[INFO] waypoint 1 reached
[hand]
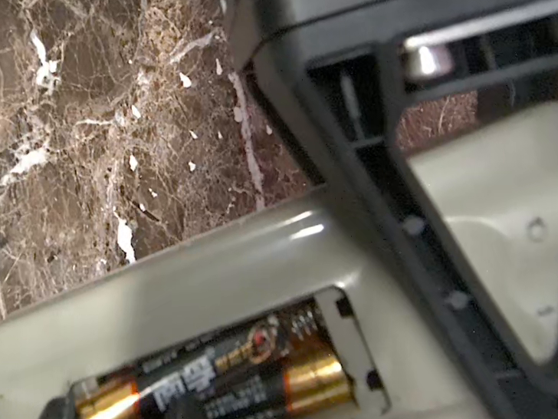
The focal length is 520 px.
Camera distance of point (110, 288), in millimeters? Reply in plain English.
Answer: 105 millimetres from the camera.
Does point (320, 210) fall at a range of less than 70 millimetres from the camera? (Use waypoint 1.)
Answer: Nope
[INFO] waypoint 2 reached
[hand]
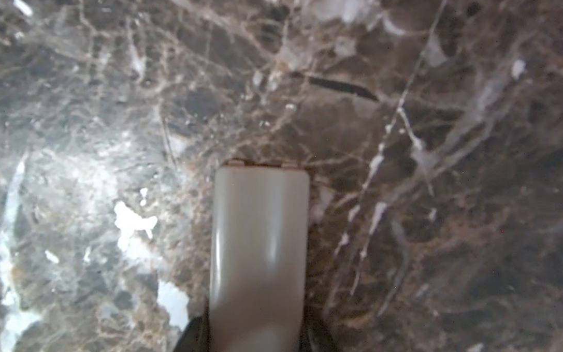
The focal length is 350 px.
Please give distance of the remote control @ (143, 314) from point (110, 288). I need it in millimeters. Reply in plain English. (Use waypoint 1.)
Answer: approx 9 millimetres
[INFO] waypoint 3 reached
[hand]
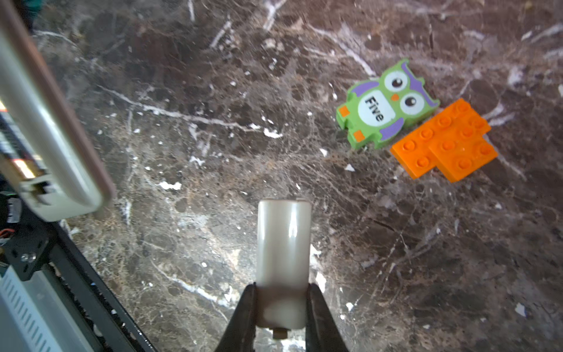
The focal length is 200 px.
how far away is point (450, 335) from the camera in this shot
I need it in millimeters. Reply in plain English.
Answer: Estimated at 147 millimetres.
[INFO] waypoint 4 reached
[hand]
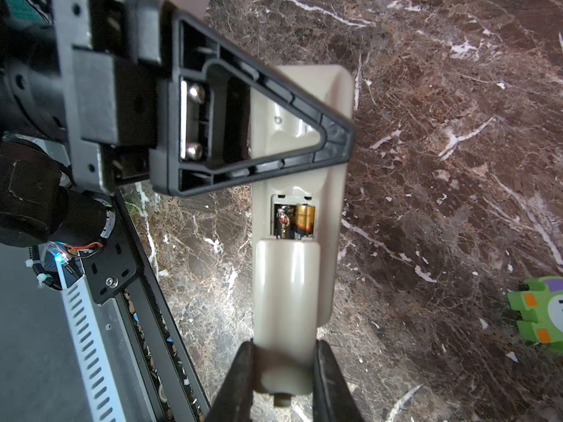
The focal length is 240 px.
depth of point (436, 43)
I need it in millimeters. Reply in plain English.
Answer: 305 millimetres from the camera.
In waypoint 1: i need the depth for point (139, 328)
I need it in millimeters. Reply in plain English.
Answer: Roughly 102 millimetres.
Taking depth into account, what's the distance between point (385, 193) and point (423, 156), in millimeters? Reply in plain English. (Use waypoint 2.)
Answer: It's about 13 millimetres.
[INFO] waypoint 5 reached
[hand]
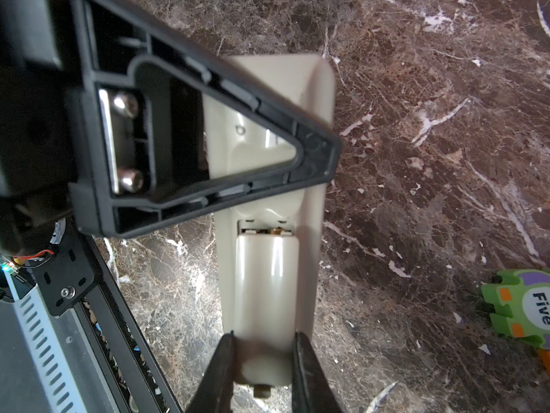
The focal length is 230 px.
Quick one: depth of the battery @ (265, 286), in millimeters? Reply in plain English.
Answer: Roughly 85 millimetres.
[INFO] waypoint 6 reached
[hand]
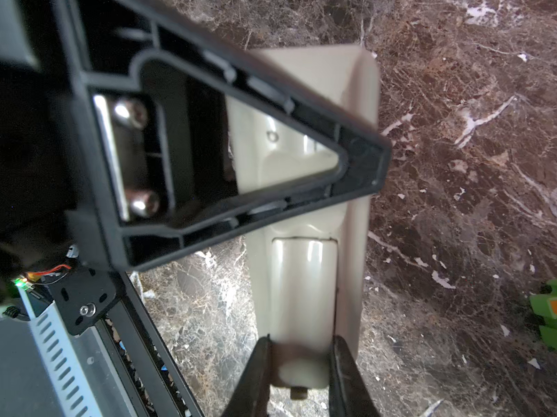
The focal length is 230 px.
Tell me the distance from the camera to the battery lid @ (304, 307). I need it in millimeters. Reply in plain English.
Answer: Approximately 83 millimetres.
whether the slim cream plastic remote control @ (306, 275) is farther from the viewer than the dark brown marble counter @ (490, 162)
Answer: Nope
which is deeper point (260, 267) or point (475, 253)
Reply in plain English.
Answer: Point (475, 253) lies farther out.
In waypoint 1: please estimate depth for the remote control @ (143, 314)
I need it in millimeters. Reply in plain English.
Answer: Maybe 102 millimetres.
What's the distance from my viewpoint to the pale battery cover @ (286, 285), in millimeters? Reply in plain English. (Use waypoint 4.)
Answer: I'd say 86 millimetres.
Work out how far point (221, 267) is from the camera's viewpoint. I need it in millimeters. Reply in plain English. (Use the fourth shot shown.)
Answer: It's 281 millimetres away.
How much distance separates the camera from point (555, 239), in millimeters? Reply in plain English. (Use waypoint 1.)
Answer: It's roughly 108 millimetres from the lens.
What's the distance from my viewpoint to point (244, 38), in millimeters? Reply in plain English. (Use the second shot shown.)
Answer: I'd estimate 81 millimetres.
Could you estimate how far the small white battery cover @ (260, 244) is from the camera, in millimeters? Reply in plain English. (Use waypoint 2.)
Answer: Approximately 87 millimetres.
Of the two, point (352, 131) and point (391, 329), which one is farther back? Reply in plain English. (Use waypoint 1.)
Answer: I'd go with point (391, 329).
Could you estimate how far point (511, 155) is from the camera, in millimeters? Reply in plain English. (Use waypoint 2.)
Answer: The depth is 90 millimetres.
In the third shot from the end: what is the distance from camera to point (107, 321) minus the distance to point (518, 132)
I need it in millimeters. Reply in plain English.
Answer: Point (107, 321) is 40 millimetres farther back.
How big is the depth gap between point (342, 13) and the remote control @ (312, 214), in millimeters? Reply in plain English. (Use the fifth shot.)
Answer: Roughly 200 millimetres.
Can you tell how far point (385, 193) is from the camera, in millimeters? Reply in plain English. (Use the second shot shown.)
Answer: It's roughly 92 millimetres from the lens.
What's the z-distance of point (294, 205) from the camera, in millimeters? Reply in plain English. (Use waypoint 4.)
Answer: It's roughly 121 millimetres from the lens.
